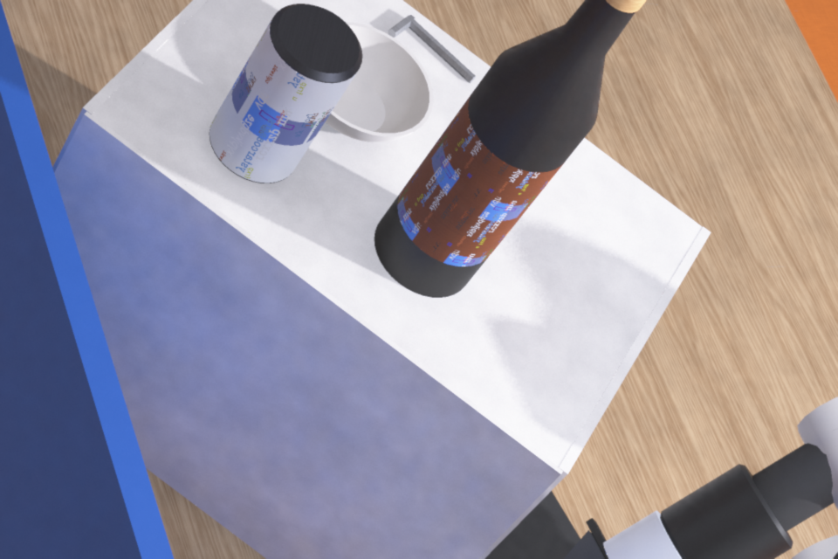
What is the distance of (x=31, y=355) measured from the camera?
137.6 centimetres

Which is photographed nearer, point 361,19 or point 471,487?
point 471,487

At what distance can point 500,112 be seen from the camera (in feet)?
4.386

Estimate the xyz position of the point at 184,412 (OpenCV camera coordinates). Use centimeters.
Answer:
(-17.5, 9.9, 157.3)

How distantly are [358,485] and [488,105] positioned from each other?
13.13 inches

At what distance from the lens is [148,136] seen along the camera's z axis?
1.441 meters

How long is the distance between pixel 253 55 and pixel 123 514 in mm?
326

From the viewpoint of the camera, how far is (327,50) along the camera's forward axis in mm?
1385

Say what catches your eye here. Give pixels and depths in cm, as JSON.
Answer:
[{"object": "can", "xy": [285, 93], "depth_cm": 138.5}]

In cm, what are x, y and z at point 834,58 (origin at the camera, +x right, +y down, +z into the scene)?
(75.1, -39.9, 382.2)

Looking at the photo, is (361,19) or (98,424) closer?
(98,424)

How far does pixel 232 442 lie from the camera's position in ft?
5.148

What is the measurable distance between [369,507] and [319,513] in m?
0.049

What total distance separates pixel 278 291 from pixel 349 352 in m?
0.065

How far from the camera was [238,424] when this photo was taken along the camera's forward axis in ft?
5.097

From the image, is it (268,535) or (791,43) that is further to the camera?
(791,43)

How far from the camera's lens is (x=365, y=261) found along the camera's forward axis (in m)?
1.463

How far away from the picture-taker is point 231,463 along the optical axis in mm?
1585
